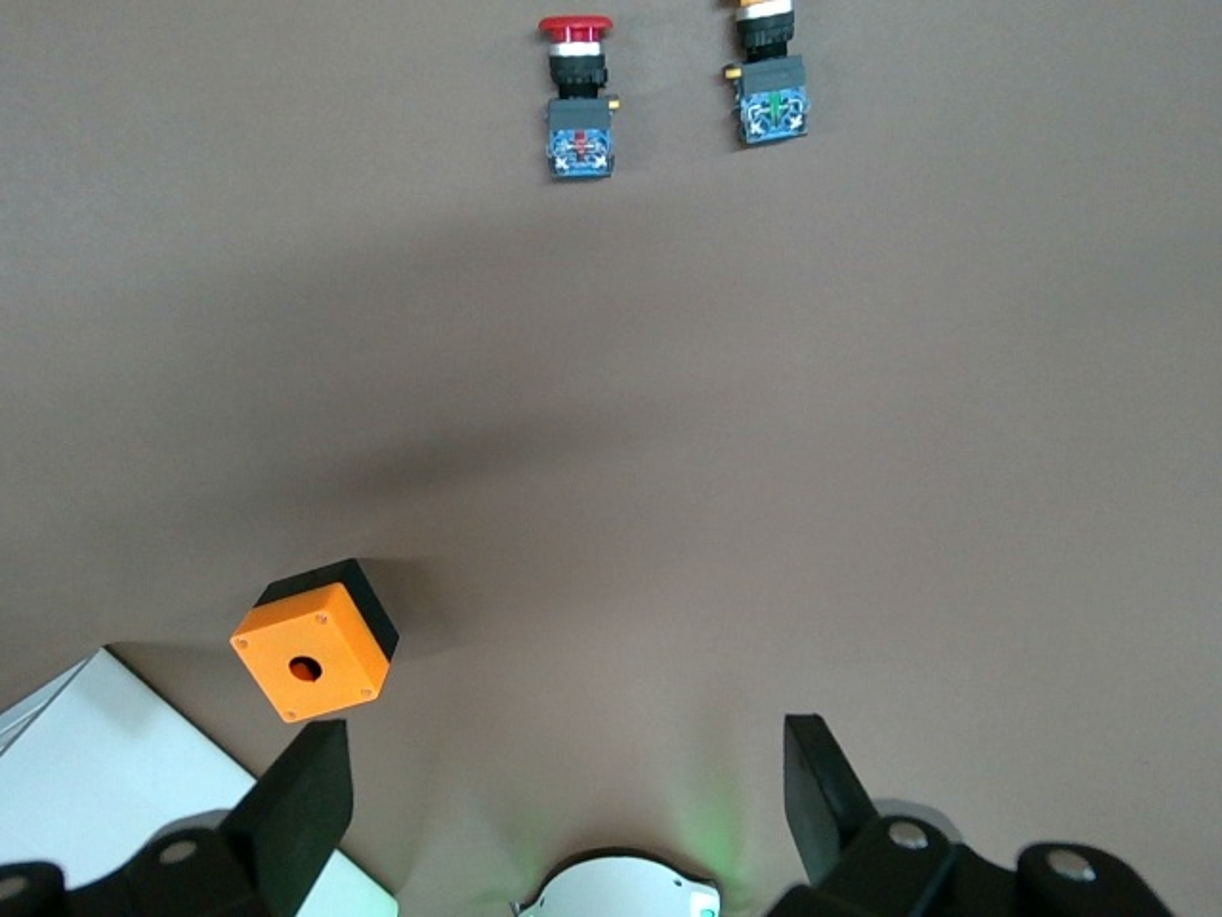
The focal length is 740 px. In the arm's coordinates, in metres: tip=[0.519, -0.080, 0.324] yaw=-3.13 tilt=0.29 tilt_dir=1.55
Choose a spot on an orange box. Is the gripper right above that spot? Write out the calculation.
Orange box: at (316, 640)
Where the gripper would land: (595, 348)
Offset right in the image ~ -0.184 m
Offset up in the image ~ -0.175 m
Image right, in the arm's axes = (cos(yaw), sin(yaw)) = (cos(-3.13), sin(-3.13)) = (-1.000, -0.012)
Image up, in the arm's axes = (-sin(yaw), cos(yaw)) = (0.012, -1.000)
Move = offset right * image right + offset up * image up = -0.184 * (-1.000, -0.012) + (-0.175) * (0.012, -1.000) = (0.182, 0.177) m
Target = tip + move = (0.519, -0.080) + (0.182, 0.177) = (0.701, 0.097) m
Length of the move = sqrt(0.182**2 + 0.177**2) = 0.254 m
Lined up (within 0.02 m)? 0.254 >= 0.02, so no
